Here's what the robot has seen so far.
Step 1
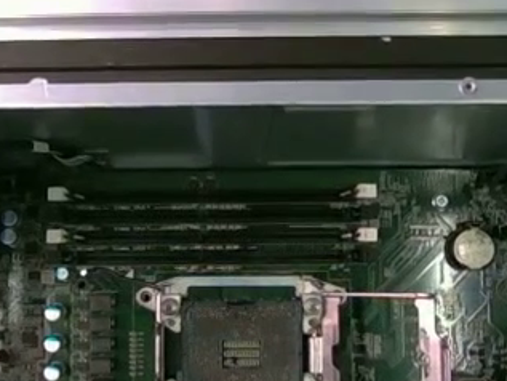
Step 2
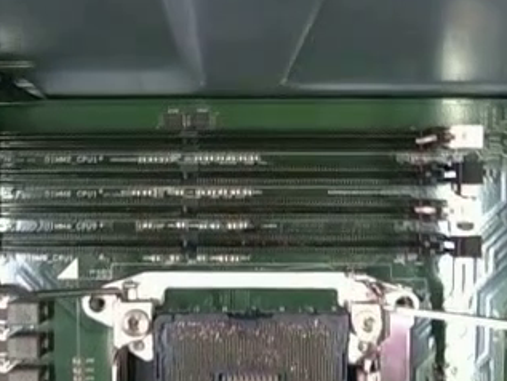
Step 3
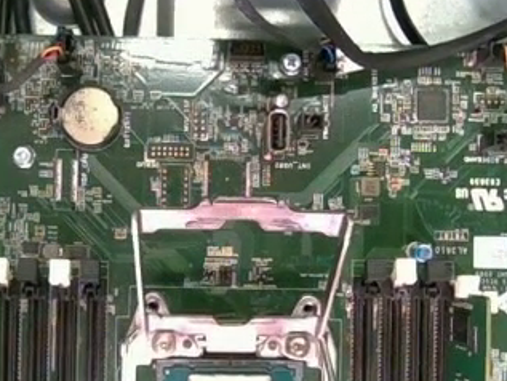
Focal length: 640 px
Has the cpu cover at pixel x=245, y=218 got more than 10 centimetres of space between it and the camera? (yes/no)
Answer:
yes
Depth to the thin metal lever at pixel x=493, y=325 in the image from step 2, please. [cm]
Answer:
19.4 centimetres
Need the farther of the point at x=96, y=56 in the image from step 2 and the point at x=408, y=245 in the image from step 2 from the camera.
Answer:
the point at x=408, y=245 in the image from step 2
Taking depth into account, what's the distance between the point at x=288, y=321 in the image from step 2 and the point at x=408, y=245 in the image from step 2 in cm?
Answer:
4.3 centimetres
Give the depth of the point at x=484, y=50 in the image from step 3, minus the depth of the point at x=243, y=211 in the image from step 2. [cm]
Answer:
4.8 centimetres
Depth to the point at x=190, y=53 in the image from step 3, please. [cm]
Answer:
23.1 centimetres
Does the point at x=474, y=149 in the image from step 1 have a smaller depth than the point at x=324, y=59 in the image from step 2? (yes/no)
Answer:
no
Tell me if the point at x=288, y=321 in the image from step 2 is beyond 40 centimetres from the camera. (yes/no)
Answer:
no
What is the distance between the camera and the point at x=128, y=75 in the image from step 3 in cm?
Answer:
22.8 centimetres
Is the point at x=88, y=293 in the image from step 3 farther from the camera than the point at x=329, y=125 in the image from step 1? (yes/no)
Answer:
no
